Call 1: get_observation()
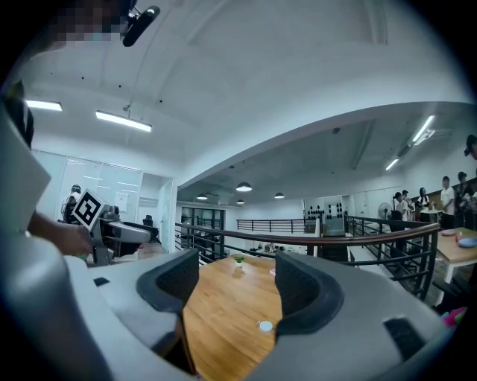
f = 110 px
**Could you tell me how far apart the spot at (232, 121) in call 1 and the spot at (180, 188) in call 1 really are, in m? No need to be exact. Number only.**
2.6

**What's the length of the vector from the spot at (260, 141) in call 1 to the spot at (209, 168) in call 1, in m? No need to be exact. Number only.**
1.2

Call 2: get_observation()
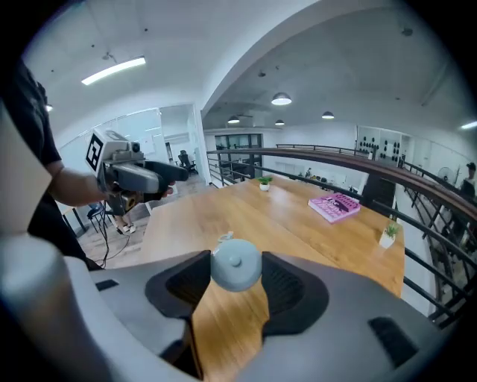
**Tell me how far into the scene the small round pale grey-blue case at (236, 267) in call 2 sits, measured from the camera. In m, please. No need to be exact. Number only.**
0.1

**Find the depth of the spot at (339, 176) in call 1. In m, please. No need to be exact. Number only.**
4.4

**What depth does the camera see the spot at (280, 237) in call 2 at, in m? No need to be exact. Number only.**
0.4

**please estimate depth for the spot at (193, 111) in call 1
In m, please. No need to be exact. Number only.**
2.3

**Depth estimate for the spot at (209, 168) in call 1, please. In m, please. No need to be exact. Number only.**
2.1

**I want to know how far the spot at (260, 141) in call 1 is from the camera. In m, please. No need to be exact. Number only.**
1.4

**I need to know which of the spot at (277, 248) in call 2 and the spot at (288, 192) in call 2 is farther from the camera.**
spot at (288, 192) in call 2

